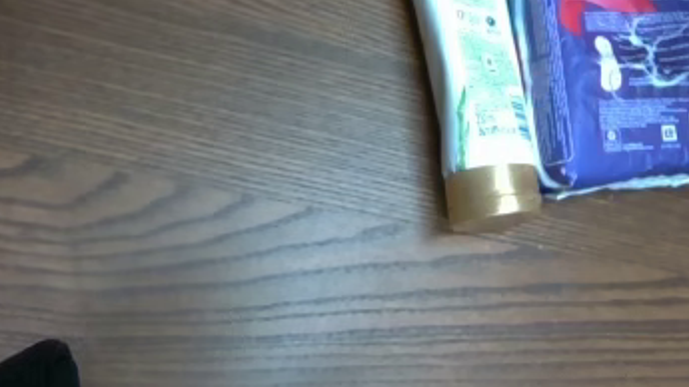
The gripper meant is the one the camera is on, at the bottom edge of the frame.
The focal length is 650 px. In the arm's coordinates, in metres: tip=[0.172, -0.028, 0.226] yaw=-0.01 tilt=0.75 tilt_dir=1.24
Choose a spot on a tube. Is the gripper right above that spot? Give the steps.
Tube: at (460, 50)
Going straight down, the gripper lands at: (266, 331)
Offset right in the picture ~ 0.085 m
Offset up in the picture ~ 0.140 m
Picture right, in the arm's axes = (cos(yaw), sin(yaw)) = (cos(-0.01), sin(-0.01)) = (1.000, -0.010)
Picture up, in the arm's axes = (-sin(yaw), cos(yaw)) = (0.010, 1.000)
Move = offset right * picture right + offset up * picture up = 0.085 * (1.000, -0.010) + 0.140 * (0.010, 1.000) = (0.086, 0.139) m
Target = tip + move = (0.172, -0.028) + (0.086, 0.139) = (0.258, 0.111) m
Distance to move = sqrt(0.086**2 + 0.139**2) = 0.163 m
Lined up (within 0.02 m)? 0.163 >= 0.02, so no
